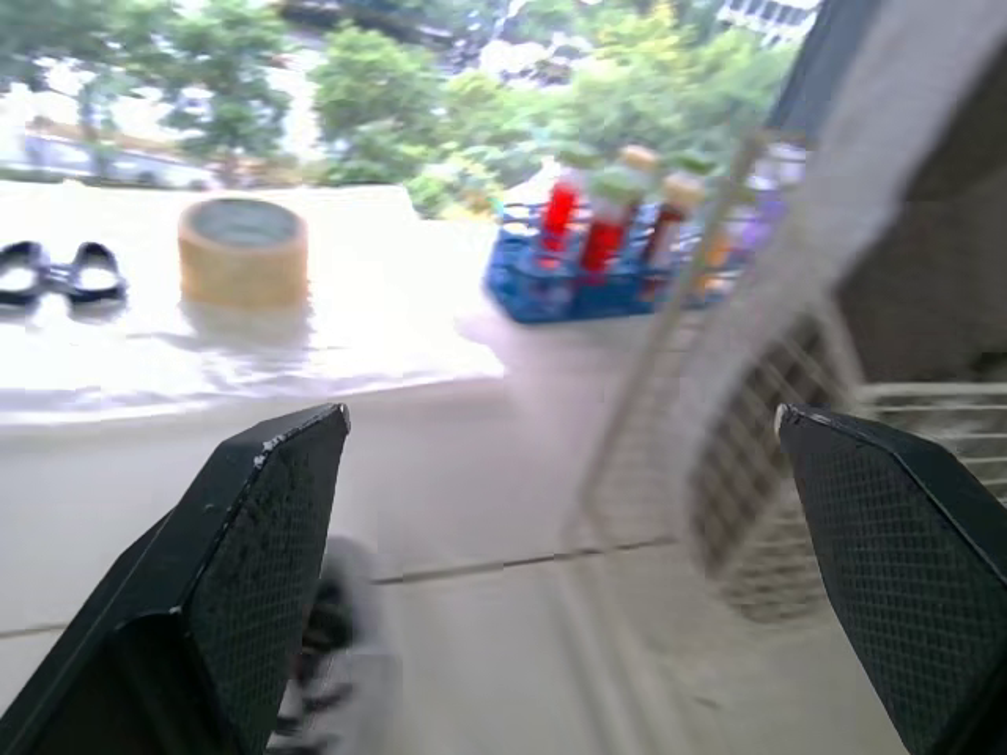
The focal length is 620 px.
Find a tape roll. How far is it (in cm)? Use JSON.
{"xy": [243, 247], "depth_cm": 39.4}
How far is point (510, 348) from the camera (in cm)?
45.3
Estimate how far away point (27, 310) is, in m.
0.357
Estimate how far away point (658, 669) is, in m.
0.280
